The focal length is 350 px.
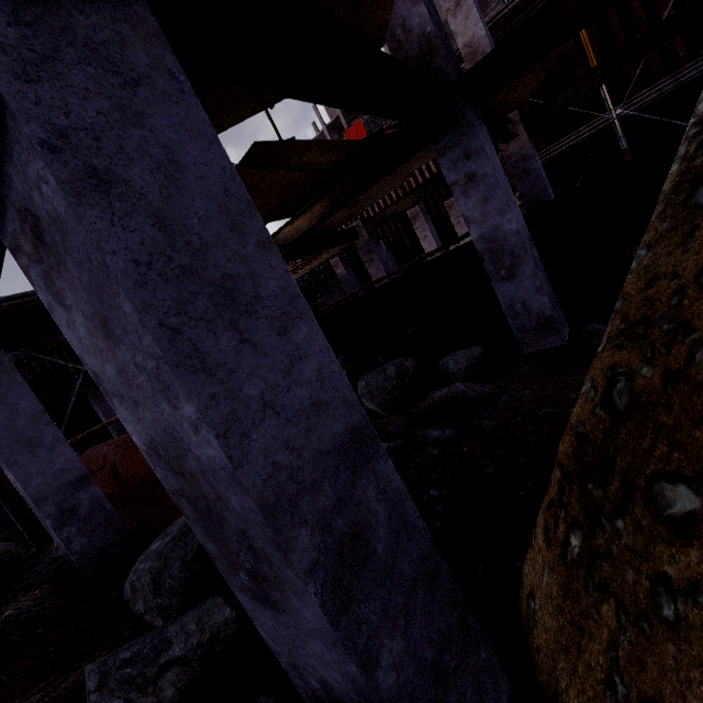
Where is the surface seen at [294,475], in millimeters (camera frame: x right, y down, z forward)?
(-188, 410, 1166)

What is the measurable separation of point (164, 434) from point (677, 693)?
2060mm

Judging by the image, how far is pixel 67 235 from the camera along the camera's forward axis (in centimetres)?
98

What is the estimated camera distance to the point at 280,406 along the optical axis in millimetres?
1198

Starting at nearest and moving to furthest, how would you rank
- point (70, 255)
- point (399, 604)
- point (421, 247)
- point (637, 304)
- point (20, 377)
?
point (70, 255)
point (399, 604)
point (637, 304)
point (20, 377)
point (421, 247)

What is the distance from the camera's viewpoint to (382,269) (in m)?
11.7

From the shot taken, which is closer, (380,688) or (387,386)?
(380,688)

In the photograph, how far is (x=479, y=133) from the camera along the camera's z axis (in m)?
4.61

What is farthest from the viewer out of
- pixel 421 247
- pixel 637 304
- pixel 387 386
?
pixel 421 247

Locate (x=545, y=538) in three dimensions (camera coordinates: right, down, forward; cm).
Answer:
(101, 98, 183)

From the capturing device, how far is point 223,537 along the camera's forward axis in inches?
51.1

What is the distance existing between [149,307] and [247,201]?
60 cm

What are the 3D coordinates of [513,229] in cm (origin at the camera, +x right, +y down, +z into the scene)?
(222, -168, 481)

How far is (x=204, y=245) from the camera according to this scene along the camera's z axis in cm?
115

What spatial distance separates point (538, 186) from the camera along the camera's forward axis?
857 centimetres

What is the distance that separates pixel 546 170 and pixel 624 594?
13976mm

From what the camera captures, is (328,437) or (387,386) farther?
(387,386)

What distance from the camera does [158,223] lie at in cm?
106

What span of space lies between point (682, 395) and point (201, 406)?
1675 mm

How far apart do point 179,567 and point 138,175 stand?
3110mm

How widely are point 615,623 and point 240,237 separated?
2149mm

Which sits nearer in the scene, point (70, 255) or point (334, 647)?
point (70, 255)

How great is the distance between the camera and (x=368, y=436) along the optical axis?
1.48m
